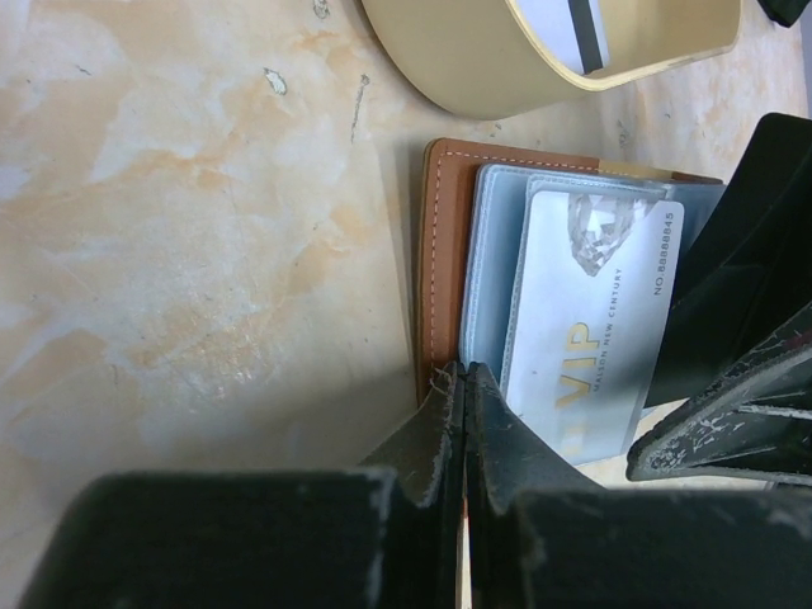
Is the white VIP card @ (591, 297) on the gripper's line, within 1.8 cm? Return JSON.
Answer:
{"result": false}
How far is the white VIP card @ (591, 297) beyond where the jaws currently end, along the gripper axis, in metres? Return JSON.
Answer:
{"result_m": 0.02}
